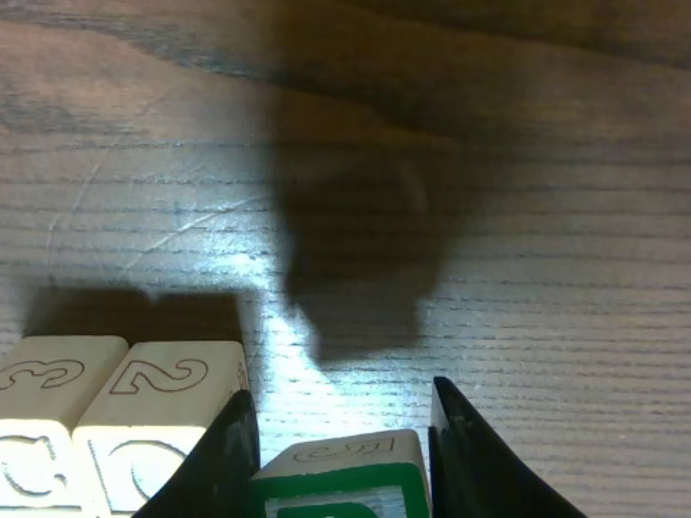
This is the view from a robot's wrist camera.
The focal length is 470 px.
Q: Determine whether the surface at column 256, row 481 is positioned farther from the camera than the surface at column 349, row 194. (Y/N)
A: N.
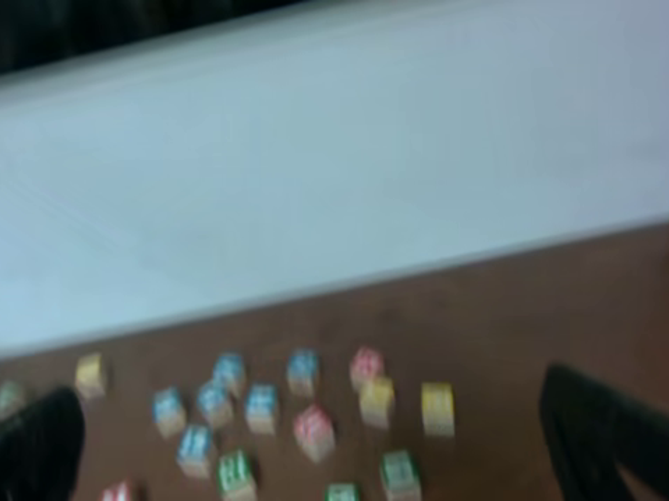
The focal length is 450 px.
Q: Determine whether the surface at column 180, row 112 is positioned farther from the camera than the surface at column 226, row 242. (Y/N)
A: N.
